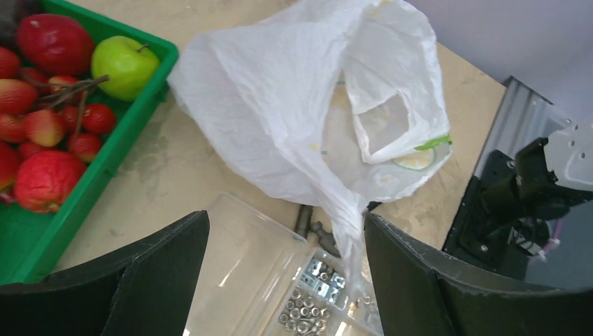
Give the depth of the spot at pixel 389,239 relative to the camera. In inches, please. A rough figure will do. Number only. -> 4
How far does the spot at pixel 389,239 sit from the spot at pixel 46,33? In inches, please. A rough figure will do. Number only. -> 17
distance from camera to the spot at pixel 415,123? In inches, please. A rough figure will do. Number only. -> 16
What is the depth value of the spot at pixel 397,253? In inches, please. A rough figure will do. Number only. -> 4
Would you say the spot at pixel 177,150 or the spot at pixel 247,98 is farther from the camera? -> spot at pixel 177,150
